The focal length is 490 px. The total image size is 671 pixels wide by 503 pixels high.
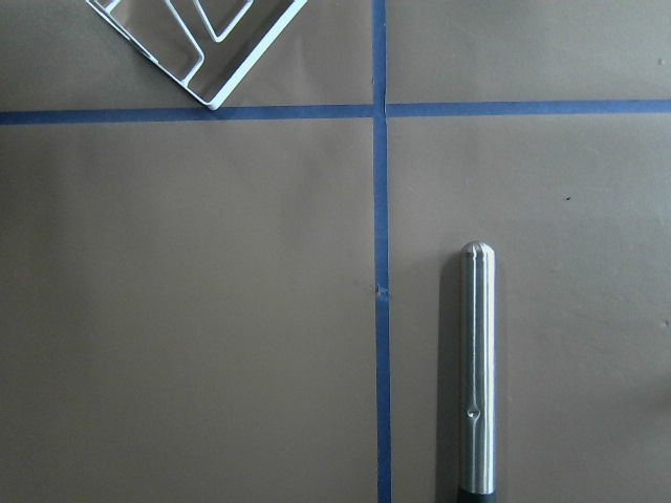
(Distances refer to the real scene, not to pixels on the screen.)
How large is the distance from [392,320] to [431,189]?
100mm

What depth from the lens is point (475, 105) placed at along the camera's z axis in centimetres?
35.6

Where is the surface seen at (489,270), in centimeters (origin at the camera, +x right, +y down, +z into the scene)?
(10.7, 1.2, 34.2)

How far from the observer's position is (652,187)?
0.354m

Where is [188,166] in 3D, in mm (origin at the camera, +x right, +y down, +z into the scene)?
(-109, -65, 359)

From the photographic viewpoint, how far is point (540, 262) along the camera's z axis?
1.165 ft

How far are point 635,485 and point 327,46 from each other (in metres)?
0.392

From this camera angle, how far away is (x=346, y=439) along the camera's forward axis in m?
0.356

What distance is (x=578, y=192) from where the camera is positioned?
35.5 cm

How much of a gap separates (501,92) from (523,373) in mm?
206

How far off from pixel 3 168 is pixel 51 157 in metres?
0.037

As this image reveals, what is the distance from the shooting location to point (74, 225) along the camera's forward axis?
1.181 feet

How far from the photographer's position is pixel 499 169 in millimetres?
356

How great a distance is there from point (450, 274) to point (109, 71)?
0.292 m

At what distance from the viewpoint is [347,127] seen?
0.358m

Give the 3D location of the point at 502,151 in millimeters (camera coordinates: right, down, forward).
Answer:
(121, -75, 356)

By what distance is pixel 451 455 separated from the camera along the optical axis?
0.355 meters

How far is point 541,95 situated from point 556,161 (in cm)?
4.9
